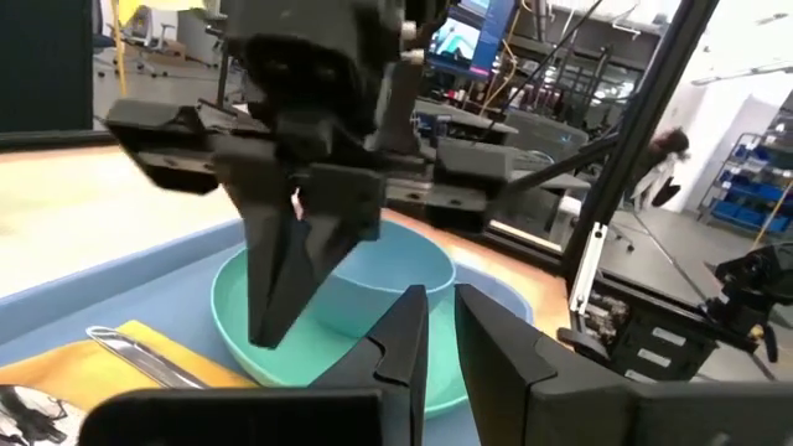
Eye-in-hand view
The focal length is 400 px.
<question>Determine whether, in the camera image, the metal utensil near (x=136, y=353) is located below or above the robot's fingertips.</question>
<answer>In the camera image, the metal utensil near (x=136, y=353) is below the robot's fingertips.</answer>
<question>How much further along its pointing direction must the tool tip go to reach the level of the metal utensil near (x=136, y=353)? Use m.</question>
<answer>Looks like 0.129 m.</answer>
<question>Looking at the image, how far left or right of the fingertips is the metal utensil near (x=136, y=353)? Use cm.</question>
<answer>Should be 19.0 cm left.</answer>
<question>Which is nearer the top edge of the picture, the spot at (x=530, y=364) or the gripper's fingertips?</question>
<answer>The gripper's fingertips are closer to the top edge than the spot at (x=530, y=364).</answer>
